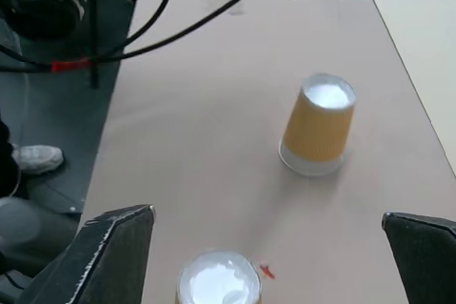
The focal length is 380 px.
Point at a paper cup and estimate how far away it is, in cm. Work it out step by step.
Position in the image: (312, 144)
Edges: (306, 174), (328, 75)
Apparent size = √((328 - 306)² + (174 - 75)²) = 101 px
True size ≈ 10.0 cm
Distance from the camera = focal length × true size / apparent size = 380 × 10.0 / 101 = 37.6 cm
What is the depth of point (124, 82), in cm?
45.6
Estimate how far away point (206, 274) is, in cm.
24.2
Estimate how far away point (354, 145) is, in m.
0.432
